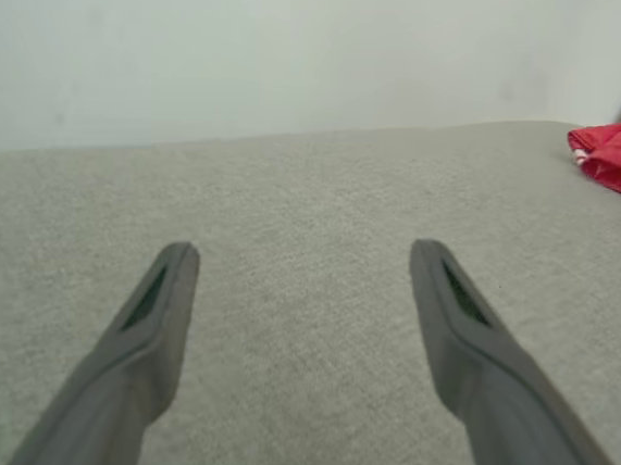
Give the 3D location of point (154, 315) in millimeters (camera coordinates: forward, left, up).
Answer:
(86, 25, -13)

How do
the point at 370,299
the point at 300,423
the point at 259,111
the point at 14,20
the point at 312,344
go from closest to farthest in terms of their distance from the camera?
1. the point at 300,423
2. the point at 312,344
3. the point at 370,299
4. the point at 14,20
5. the point at 259,111

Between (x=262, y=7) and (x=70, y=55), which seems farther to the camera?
(x=262, y=7)

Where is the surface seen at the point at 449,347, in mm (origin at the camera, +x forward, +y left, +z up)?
(82, -20, -17)

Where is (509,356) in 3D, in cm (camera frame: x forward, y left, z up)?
(7.7, -2.7, -1.7)

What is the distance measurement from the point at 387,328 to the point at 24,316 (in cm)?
11.4

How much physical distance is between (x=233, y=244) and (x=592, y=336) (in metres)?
0.143

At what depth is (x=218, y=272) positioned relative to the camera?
19.5 cm

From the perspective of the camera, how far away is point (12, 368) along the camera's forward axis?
13.7 centimetres

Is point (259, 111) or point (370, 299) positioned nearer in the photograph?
point (370, 299)

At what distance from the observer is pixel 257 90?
24.18 inches

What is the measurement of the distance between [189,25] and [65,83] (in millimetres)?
132

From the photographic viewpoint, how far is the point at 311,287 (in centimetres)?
19.9

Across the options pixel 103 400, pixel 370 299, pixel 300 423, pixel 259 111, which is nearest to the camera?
pixel 103 400

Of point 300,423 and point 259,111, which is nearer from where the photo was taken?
point 300,423

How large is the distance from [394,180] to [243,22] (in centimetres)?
32.7

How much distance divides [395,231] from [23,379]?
0.169m

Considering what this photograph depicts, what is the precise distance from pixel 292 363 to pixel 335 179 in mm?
159

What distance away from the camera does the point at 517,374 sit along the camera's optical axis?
74mm

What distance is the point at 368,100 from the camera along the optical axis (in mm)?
745

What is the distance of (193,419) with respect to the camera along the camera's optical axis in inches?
5.36

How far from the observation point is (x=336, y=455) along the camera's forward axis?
0.137m

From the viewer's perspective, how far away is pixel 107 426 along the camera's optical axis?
0.069m
